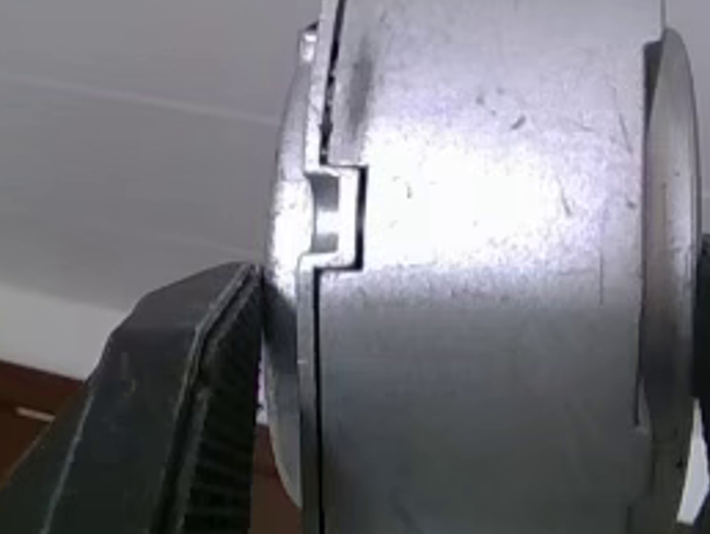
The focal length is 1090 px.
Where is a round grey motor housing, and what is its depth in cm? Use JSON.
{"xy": [480, 317], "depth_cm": 9.2}
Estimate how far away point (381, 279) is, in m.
0.09
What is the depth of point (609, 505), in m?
0.09
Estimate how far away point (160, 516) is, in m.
0.07
